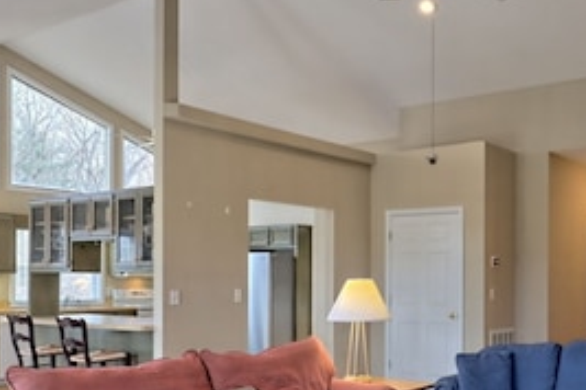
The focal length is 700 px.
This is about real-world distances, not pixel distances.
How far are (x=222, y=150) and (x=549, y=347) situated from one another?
10.6 ft

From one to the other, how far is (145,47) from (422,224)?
11.6 ft

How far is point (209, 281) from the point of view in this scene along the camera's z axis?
20.1ft

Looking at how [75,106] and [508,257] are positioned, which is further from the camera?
[75,106]

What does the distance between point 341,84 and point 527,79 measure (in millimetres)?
2037

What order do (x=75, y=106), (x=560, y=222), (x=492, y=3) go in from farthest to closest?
1. (x=75, y=106)
2. (x=560, y=222)
3. (x=492, y=3)

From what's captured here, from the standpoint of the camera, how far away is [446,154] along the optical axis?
6.99 metres

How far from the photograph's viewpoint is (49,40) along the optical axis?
901cm

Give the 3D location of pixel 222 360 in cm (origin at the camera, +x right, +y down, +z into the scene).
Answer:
(-37, 92, 401)

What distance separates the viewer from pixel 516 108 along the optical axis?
710 cm

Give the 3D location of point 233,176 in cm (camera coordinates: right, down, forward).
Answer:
(-46, -14, 636)

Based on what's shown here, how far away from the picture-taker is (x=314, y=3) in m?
6.77

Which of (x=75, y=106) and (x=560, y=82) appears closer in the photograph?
(x=560, y=82)

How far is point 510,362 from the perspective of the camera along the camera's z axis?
14.7ft

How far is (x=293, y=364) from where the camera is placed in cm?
425

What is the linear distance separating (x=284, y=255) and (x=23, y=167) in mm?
3768

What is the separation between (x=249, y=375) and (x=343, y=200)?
11.9 ft

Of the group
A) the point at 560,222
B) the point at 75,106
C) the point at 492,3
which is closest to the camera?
the point at 492,3

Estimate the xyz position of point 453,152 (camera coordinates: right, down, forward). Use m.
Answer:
(1.60, -0.43, 6.93)

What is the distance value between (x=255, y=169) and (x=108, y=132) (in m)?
4.52

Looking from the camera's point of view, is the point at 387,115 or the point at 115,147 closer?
the point at 387,115

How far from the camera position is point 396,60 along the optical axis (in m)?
7.22

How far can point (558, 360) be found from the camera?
4.36 m
